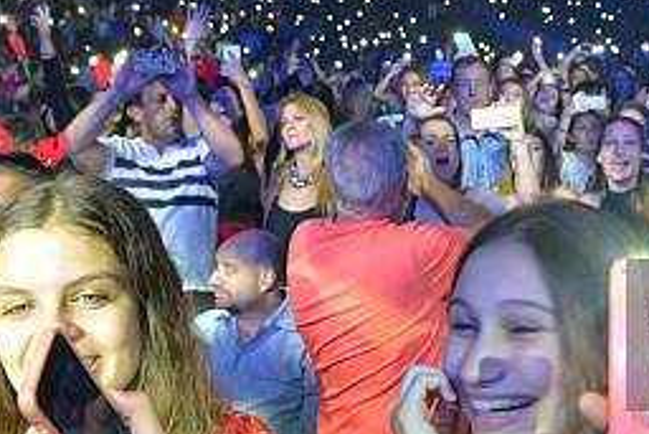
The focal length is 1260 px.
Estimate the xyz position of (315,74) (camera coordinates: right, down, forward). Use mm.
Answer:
(-66, -1122, 10005)

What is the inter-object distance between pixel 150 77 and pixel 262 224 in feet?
2.46

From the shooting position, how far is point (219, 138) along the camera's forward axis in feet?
17.0

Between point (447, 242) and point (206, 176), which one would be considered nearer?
point (447, 242)

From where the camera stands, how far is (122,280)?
1685 millimetres

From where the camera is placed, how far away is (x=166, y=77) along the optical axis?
505cm

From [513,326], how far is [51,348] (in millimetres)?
621

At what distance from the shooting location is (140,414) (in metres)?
1.11

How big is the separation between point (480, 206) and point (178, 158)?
1.15 m

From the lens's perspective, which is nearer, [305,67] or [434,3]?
[305,67]

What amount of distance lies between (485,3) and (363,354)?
18.7 m

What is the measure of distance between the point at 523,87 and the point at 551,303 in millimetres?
5970

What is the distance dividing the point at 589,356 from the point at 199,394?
0.52 m

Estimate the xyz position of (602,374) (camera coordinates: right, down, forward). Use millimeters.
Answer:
(337, 192, 1515)

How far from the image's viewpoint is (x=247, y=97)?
597cm

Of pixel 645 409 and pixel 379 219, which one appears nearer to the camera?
pixel 645 409

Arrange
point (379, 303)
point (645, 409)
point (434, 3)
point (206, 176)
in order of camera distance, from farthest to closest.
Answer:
1. point (434, 3)
2. point (206, 176)
3. point (379, 303)
4. point (645, 409)

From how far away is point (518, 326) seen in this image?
153 cm

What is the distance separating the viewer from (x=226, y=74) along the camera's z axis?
6.28 meters

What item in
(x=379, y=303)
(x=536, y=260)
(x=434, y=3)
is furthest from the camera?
(x=434, y=3)

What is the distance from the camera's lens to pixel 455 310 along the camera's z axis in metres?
1.58

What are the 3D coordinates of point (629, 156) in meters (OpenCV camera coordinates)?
(1.11, -0.22, 4.50)

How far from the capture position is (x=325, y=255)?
10.2 ft
